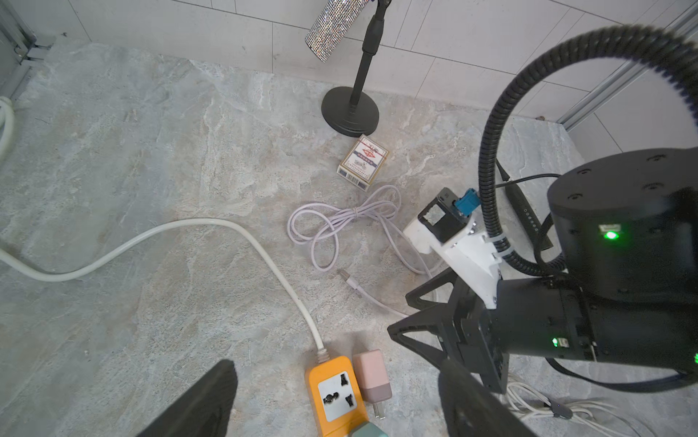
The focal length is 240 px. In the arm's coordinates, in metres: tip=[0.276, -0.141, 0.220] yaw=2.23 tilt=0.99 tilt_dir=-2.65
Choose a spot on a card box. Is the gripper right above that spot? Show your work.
Card box: pixel (364, 160)
Going straight down, the gripper lands at: (294, 370)
Offset right in the picture ≈ 0.088 m
Offset up in the picture ≈ 0.285 m
Picture right, in the arm's axes = (cos(yaw), sin(yaw)) = (cos(2.23), sin(2.23)) = (-0.612, 0.790)
Picture up, in the arm's axes = (-sin(yaw), cos(yaw)) = (-0.790, -0.612)
Move = offset right × picture right + offset up × picture up = 0.088 × (-0.612, 0.790) + 0.285 × (-0.790, -0.612) = (-0.279, -0.105) m
New position = tip + move = (0.276, -0.141) + (-0.279, -0.105) = (-0.003, -0.246) m
Length of the move = √((-0.279)² + (-0.105)²) = 0.298 m
Lined up (within 0.02 m)? 0.298 ≥ 0.02, so no
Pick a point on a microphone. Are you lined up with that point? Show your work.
Microphone: pixel (335, 28)
Going straight down, the gripper lands at: (294, 370)
Offset right in the picture ≈ 0.008 m
Offset up in the picture ≈ 0.365 m
Picture right, in the arm's axes = (cos(yaw), sin(yaw)) = (cos(2.23), sin(2.23)) = (-0.612, 0.790)
Picture up, in the arm's axes = (-sin(yaw), cos(yaw)) = (-0.790, -0.612)
Move = offset right × picture right + offset up × picture up = 0.008 × (-0.612, 0.790) + 0.365 × (-0.790, -0.612) = (-0.293, -0.217) m
New position = tip + move = (0.276, -0.141) + (-0.293, -0.217) = (-0.017, -0.358) m
Length of the move = √((-0.293)² + (-0.217)²) = 0.365 m
Lined up (within 0.02 m)? 0.365 ≥ 0.02, so no
